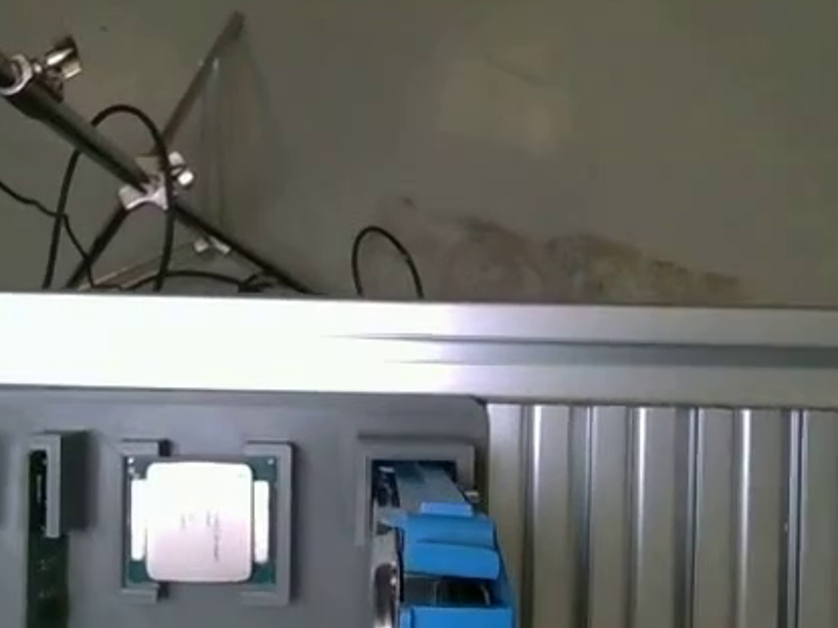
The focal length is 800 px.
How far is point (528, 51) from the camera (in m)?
1.163
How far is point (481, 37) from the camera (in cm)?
116.3
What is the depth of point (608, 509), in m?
0.301
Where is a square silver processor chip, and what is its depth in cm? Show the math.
Position in the image: (190, 507)
Edge pixels: (130, 521), (253, 521)
Apparent span = 253 - 130 = 123 px
Actual span ~ 4.4 cm
Depth = focal length * actual span / apparent span = 800 * 4.4 / 123 = 28.6 cm
